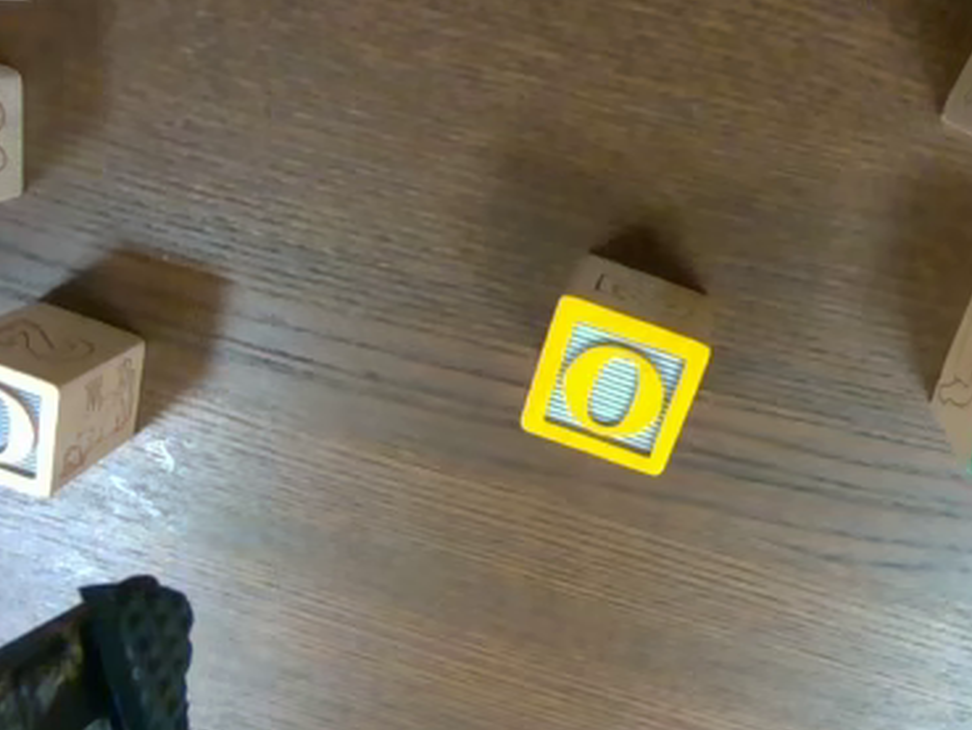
In the camera image, which way should you move to go from the partly cropped yellow block @ (622, 359) toward the yellow cube @ (32, 378), left or right?
Answer:
Left
Which vertical edge of the frame is not the closest one to the yellow cube @ (32, 378), right or left?
Answer:
Right
